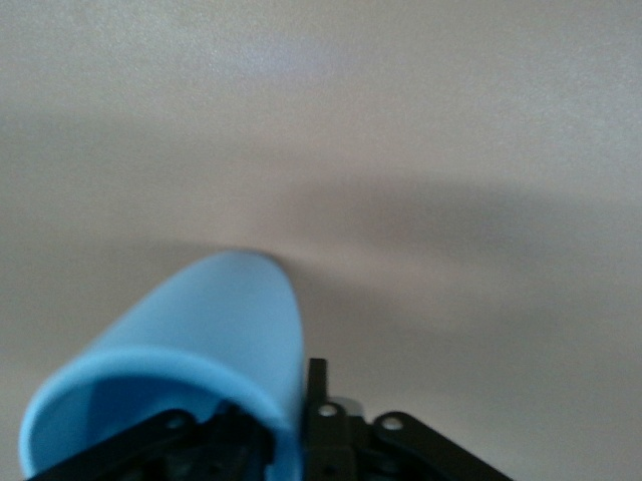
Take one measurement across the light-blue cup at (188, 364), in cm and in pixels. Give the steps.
Physical span ≈ 7.5 cm
Edge pixels: (71, 362), (302, 366)
Apparent span = √((302 − 71)² + (366 − 362)²) = 231 px
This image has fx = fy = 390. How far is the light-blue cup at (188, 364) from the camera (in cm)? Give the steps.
Distance = focal length × physical span / apparent span = 390 × 7.5 / 231 = 12.7 cm
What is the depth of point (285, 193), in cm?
18.7
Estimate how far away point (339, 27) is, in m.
0.166
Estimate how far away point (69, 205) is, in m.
0.190
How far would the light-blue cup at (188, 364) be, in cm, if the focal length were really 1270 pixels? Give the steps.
Distance = focal length × physical span / apparent span = 1270 × 7.5 / 231 = 41.2 cm
